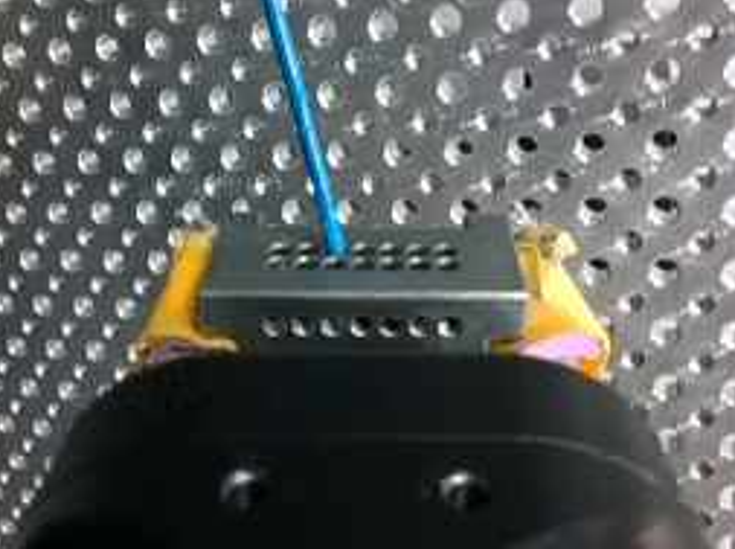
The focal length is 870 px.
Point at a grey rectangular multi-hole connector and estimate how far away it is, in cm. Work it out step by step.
Position in the image: (425, 286)
Edge pixels: (204, 289), (520, 284)
Apparent size = √((520 - 204)² + (289 - 284)²) = 316 px
Real size ≈ 4.0 cm
Depth = focal length · real size / apparent size = 870 · 4.0 / 316 = 11.0 cm
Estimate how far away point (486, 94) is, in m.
0.267
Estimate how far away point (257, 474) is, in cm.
7.5
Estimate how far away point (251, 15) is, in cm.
28.4
